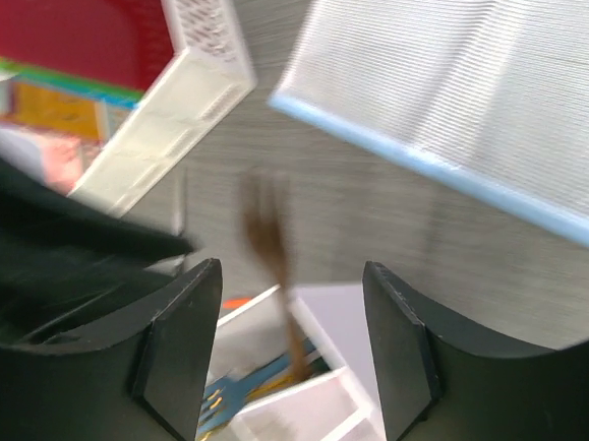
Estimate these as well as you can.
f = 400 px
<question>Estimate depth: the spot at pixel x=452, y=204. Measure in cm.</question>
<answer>~27.6 cm</answer>
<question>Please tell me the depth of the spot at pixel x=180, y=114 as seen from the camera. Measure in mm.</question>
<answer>~430 mm</answer>
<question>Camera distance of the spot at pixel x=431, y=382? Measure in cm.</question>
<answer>~7.4 cm</answer>
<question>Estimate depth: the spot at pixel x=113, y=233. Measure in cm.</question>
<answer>~20.6 cm</answer>
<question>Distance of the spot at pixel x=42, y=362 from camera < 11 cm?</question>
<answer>yes</answer>
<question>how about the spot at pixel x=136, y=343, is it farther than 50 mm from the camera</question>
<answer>yes</answer>
